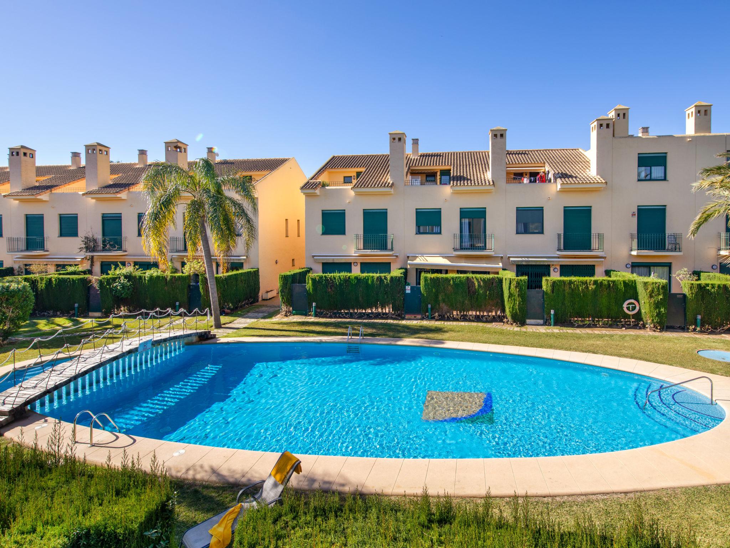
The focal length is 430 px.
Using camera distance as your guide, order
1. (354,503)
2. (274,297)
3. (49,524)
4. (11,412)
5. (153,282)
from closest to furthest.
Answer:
(49,524) → (354,503) → (11,412) → (153,282) → (274,297)

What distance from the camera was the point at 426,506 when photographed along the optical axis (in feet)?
18.5

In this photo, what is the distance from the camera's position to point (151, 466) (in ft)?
21.2

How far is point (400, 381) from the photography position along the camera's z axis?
45.5 feet

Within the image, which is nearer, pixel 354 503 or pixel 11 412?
pixel 354 503

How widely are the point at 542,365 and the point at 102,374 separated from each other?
14.9 m

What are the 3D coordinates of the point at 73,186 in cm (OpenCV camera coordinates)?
(-2231, -670, 3272)

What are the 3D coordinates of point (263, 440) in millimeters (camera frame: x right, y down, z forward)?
(-2328, 3831, 9844)

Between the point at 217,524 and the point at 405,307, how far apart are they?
18041 mm

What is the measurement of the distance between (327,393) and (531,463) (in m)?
6.67

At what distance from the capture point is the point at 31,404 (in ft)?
34.5

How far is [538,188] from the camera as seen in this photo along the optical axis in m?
26.4

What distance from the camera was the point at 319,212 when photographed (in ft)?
94.1

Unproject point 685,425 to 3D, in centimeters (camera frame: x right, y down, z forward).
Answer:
(749, 352, 998)

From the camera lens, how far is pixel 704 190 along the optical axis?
981 inches

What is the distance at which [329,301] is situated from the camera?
23.2 m

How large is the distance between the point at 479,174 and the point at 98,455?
25.9m

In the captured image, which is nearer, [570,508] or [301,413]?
[570,508]

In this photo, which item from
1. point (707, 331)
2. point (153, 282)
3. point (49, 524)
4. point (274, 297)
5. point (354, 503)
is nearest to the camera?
point (49, 524)

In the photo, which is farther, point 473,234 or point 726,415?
point 473,234

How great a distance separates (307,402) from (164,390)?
4.74 metres

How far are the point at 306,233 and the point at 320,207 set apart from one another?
198 centimetres

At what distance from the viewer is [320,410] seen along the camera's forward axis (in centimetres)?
1161
